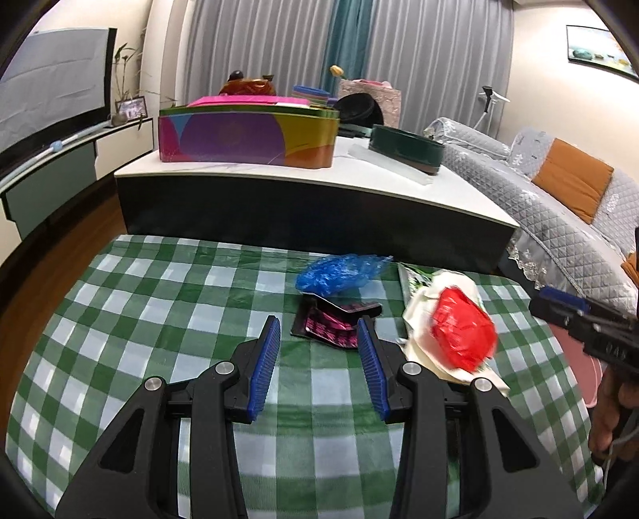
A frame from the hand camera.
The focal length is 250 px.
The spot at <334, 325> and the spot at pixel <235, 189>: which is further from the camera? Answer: The spot at pixel <235, 189>.
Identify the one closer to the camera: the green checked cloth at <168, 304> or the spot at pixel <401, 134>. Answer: The green checked cloth at <168, 304>.
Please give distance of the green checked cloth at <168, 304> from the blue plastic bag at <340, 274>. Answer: Approximately 17.8 centimetres.
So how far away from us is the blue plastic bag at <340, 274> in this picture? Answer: Approximately 22.7 centimetres.
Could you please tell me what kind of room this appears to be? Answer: A living room
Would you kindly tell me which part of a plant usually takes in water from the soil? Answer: The roots
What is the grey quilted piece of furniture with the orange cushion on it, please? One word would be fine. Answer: Sofa
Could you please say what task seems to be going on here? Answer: Picking up crumpled wrappers and bags
